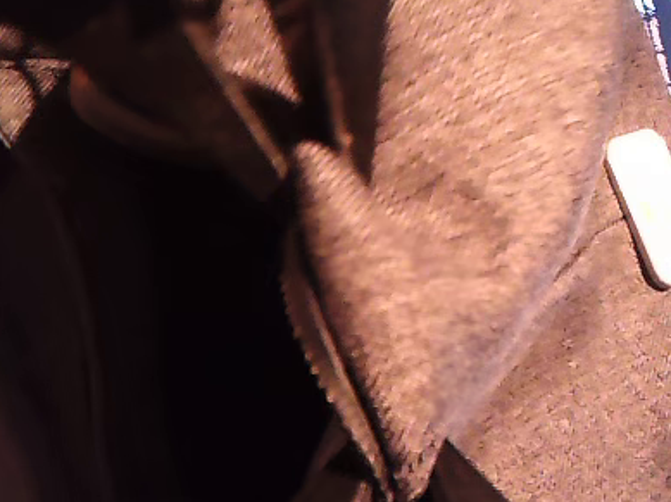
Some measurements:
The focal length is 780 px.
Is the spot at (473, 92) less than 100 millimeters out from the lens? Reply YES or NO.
NO

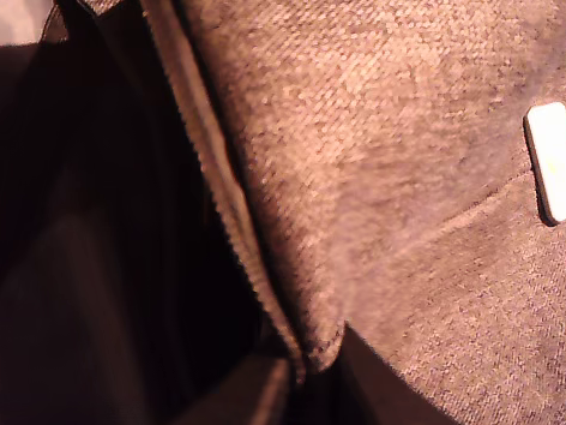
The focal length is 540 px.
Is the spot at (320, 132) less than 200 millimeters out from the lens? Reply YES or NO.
YES

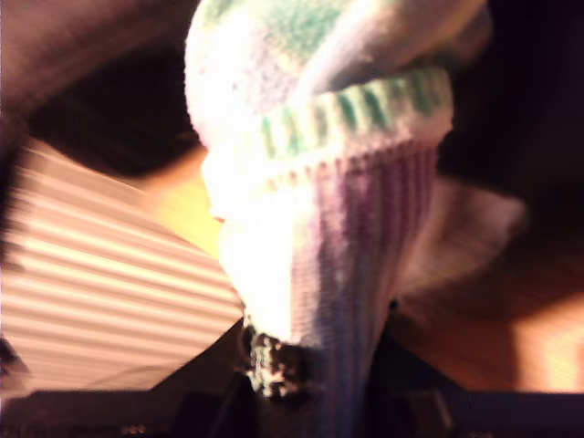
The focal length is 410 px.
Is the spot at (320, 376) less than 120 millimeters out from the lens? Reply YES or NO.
YES

